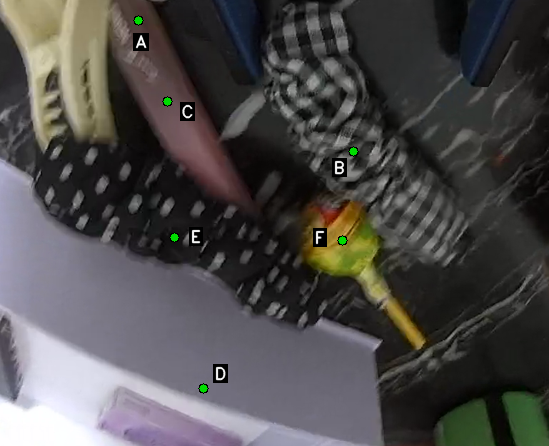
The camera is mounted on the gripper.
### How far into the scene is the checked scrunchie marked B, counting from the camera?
11.2 cm.

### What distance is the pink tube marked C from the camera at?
12.4 cm.

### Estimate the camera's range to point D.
14.3 cm.

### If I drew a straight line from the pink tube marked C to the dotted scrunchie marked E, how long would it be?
3.9 cm.

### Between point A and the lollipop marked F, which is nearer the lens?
Point A.

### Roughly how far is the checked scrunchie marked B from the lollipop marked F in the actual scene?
3.3 cm.

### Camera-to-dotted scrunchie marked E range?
12.3 cm.

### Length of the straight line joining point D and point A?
11.7 cm.

